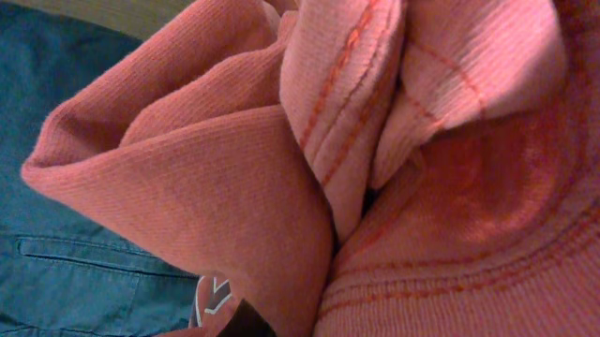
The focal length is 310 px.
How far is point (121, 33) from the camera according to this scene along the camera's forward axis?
0.753 ft

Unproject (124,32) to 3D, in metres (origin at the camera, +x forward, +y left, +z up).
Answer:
(0.239, 0.137, 0.108)

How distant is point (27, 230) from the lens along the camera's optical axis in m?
0.185

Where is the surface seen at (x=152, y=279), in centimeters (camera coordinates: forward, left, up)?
(21.5, 10.3, -8.0)

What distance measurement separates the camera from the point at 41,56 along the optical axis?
19.2 centimetres

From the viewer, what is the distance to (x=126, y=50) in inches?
8.45

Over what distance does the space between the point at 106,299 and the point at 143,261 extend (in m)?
0.037

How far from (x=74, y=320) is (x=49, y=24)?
0.664 ft

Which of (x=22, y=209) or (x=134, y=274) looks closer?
(x=22, y=209)

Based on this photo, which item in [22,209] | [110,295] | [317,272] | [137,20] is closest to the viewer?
[317,272]

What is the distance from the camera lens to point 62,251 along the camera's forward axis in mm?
194

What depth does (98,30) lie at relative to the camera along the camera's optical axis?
0.219m

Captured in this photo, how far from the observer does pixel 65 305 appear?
20.3cm

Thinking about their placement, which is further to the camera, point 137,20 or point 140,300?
point 137,20

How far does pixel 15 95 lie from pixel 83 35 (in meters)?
0.059

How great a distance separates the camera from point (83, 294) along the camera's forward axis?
205 mm
